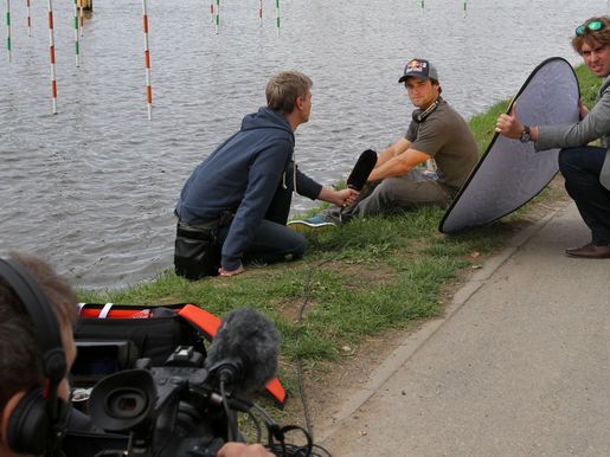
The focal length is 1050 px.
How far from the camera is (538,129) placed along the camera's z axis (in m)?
6.30

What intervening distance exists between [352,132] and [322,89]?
13.1ft

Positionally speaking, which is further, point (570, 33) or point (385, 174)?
point (570, 33)

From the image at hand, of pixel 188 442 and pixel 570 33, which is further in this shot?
pixel 570 33

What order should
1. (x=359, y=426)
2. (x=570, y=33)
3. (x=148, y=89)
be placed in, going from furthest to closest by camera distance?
1. (x=570, y=33)
2. (x=148, y=89)
3. (x=359, y=426)

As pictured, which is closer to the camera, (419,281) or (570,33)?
(419,281)

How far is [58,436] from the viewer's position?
6.34ft

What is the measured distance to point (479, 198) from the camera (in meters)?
6.81

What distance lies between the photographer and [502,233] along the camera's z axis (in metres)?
7.18

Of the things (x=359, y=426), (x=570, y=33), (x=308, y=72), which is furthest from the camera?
(x=570, y=33)

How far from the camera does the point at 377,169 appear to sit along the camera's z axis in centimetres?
774

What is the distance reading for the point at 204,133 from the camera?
15.8m

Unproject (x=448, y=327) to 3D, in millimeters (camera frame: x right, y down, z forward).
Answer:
(739, 510, 5383)

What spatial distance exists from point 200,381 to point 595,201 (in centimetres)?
455

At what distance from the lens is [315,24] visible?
31.3 metres

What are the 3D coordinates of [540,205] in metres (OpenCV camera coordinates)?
(1.82, -0.18, 8.02)

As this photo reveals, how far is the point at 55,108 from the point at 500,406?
14043mm

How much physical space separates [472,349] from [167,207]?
277 inches

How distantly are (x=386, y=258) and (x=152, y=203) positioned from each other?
5.68 m

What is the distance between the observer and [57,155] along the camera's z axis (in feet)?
46.8

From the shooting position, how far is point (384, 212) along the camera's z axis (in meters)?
7.85

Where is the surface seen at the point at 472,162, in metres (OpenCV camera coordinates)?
(1.22, -0.48, 7.60)

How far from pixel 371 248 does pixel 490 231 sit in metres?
0.90
